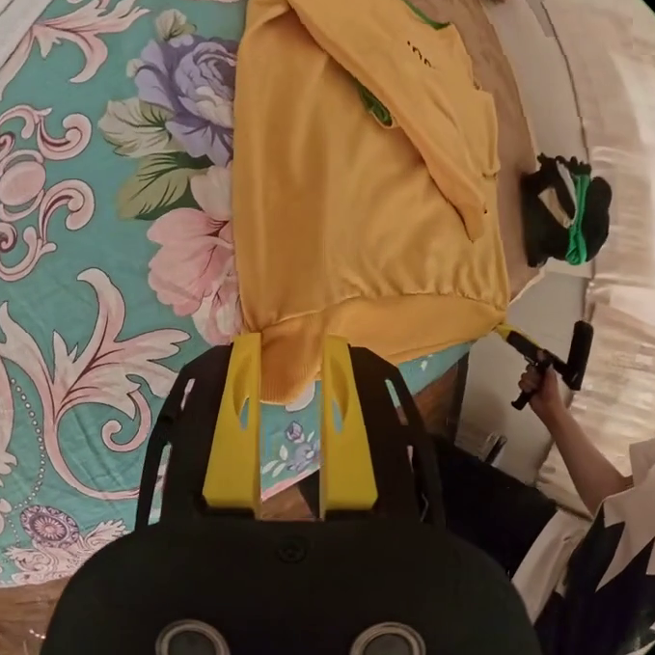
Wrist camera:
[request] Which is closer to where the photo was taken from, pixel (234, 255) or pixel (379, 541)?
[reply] Pixel (379, 541).
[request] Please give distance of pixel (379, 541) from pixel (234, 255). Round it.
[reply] ~0.15 m.
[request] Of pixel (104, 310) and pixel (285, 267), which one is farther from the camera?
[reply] Pixel (285, 267).
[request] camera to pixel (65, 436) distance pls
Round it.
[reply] ~0.09 m.
